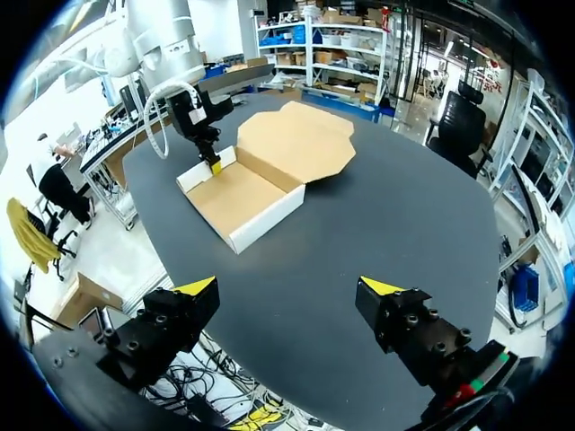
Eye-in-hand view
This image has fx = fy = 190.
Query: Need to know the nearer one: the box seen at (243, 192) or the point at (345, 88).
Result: box seen at (243, 192)
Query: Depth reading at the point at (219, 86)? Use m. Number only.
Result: 1.634
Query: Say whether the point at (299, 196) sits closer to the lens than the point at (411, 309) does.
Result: No.
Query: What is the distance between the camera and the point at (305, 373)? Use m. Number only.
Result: 0.159
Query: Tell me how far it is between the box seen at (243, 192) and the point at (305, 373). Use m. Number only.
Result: 0.302
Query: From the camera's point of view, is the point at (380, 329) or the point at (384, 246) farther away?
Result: point at (384, 246)
